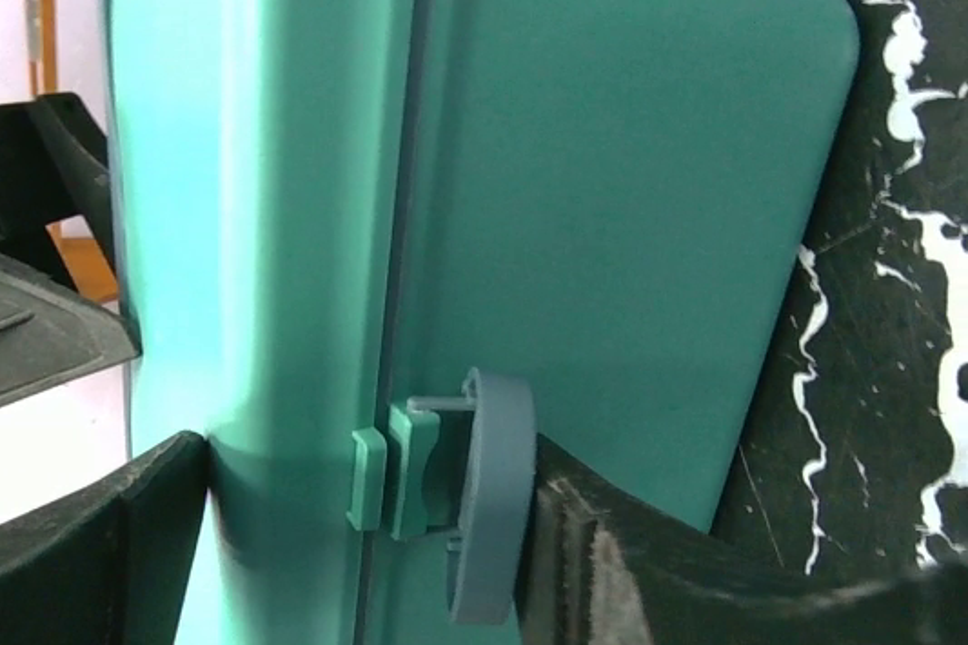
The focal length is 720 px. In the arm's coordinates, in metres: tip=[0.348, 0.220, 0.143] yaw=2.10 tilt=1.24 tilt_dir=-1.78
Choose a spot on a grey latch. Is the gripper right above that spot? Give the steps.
Grey latch: pixel (487, 542)
Where the gripper would land: (741, 389)
Offset right in the image ~ 0.043 m (as if seen from straight overhead; perspective puts the point's pixel left of the landing spot)
Offset up in the image ~ -0.006 m
Image right, in the arm's axes = (cos(yaw), sin(yaw)) = (cos(2.10), sin(2.10)) = (-0.505, 0.863)
Image up, in the arm's axes = (-sin(yaw), cos(yaw)) = (-0.863, -0.505)
Move = offset right * image right + offset up * image up = 0.043 * (-0.505, 0.863) + (-0.006) * (-0.863, -0.505) = (-0.017, 0.040) m
Target = tip + move = (0.348, 0.220) + (-0.017, 0.040) = (0.331, 0.260) m
Distance to move = sqrt((-0.017)**2 + 0.040**2) = 0.043 m
Lined up (within 0.02 m)? 0.043 >= 0.02, so no
